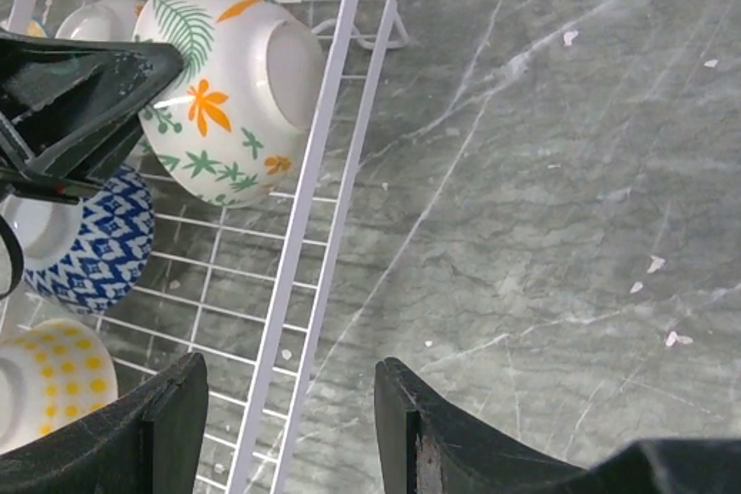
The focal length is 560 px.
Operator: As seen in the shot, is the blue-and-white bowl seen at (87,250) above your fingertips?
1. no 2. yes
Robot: 2
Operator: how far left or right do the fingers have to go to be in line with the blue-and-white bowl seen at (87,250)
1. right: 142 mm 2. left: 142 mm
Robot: 2
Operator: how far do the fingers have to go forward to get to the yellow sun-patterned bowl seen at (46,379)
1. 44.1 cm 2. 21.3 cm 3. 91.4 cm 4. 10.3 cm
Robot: 4
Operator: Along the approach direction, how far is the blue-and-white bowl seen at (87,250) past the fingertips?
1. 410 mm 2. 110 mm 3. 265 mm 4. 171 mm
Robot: 4
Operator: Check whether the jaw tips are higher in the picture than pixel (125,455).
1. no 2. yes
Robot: 2
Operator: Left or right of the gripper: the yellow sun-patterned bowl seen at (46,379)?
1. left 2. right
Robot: 1
